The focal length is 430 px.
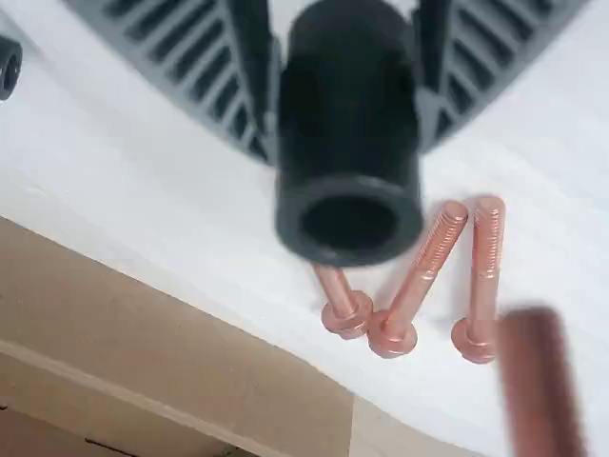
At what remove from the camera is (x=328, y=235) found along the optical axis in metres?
0.116

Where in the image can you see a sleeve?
[347,143]
